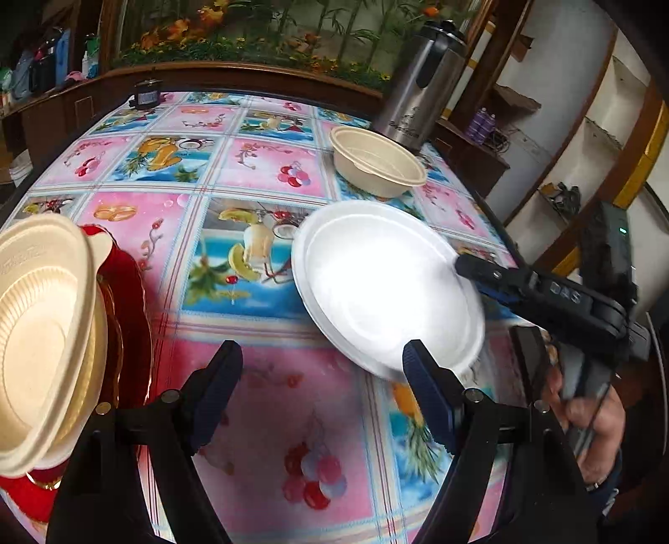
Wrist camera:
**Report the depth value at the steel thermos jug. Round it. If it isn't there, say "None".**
36 centimeters.

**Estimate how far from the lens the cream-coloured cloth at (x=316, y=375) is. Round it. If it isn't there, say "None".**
None

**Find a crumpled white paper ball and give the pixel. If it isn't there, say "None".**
None

